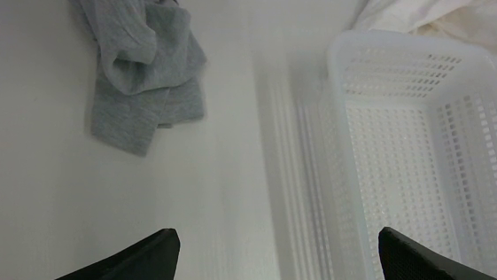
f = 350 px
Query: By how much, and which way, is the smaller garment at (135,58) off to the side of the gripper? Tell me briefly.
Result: Probably 12.3cm to the left.
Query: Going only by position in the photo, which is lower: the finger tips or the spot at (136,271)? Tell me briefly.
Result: In the photo, the spot at (136,271) appears lower than the finger tips.
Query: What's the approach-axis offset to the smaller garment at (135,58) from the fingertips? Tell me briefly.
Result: Approx. 19.9cm.
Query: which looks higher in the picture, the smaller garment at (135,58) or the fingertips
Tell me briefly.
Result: The smaller garment at (135,58) is higher in the picture.
